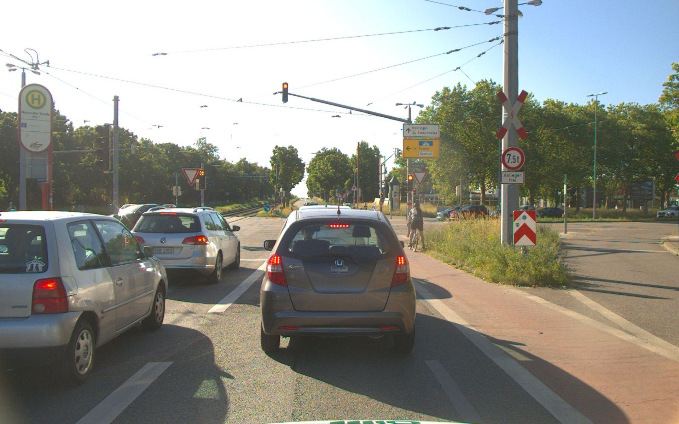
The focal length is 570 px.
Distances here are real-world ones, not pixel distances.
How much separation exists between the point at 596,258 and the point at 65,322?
17.2 meters

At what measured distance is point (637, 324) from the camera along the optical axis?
803cm

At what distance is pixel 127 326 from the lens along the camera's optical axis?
6153mm

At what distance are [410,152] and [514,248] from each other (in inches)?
631

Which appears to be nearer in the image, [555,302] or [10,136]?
[555,302]

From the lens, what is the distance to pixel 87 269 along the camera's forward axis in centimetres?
516

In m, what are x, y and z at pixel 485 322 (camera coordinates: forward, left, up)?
(7.85, -1.93, -1.49)

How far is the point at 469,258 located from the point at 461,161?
6193cm

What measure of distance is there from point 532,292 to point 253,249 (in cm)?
1232

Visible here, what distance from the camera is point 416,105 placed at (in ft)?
211

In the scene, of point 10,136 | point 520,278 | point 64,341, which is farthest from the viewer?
point 10,136

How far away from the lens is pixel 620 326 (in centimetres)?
782

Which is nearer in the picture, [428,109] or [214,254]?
[214,254]

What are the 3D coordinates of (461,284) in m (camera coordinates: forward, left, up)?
(11.95, -2.44, -1.51)

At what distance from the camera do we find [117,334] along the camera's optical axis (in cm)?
555

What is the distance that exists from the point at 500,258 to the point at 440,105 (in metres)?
66.9

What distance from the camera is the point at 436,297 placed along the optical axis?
10.2 meters

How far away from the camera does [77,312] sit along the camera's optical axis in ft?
15.6

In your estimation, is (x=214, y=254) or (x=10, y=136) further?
(x=10, y=136)

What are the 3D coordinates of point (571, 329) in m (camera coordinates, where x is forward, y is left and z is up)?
(7.52, -2.98, -1.52)

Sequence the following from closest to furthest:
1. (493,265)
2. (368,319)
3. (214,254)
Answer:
1. (368,319)
2. (214,254)
3. (493,265)

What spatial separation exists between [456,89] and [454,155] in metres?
9.28

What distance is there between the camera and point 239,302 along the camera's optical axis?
921 centimetres
